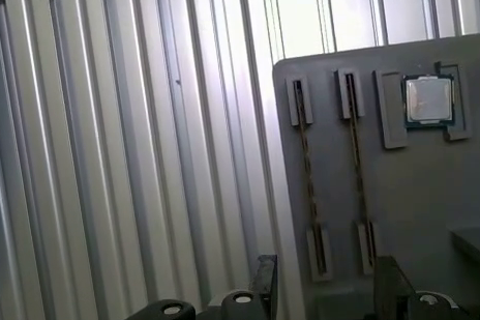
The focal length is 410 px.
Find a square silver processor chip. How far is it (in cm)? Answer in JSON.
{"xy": [428, 100], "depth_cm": 28.9}
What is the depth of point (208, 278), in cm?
30.8
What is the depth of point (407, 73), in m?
0.297
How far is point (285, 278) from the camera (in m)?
0.311
